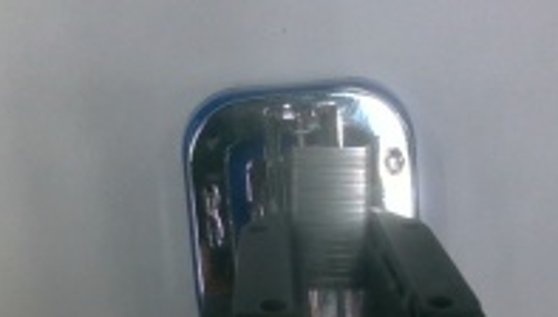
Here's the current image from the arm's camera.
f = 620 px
Q: Depth estimate for pixel 366,162, please. In millimeters, please.
A: 102 mm
Q: I want to know how far pixel 536,91 is from the camera. In millimeters, please.
A: 159 mm
Q: Pixel 366,162 from pixel 276,21, distance in millimeters?
A: 70 mm
